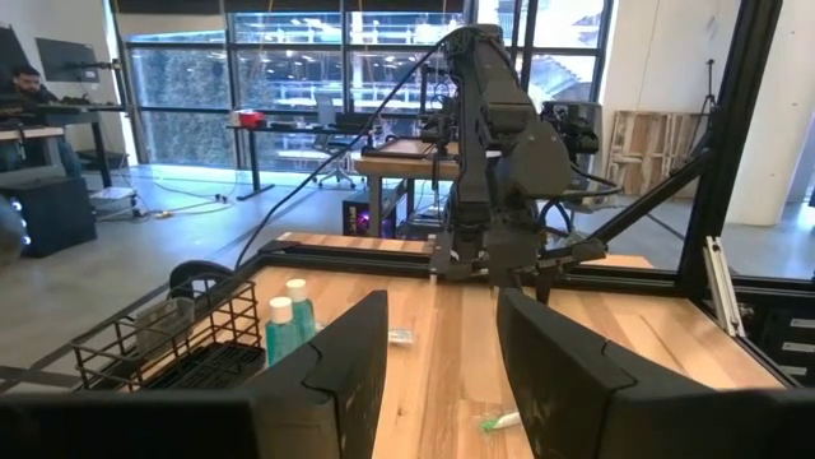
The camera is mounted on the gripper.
Input: How far are the pincers' tips from the bottle located at (284, 342)?
Options: 0.11 m | 0.16 m | 0.25 m | 0.37 m
Output: 0.37 m
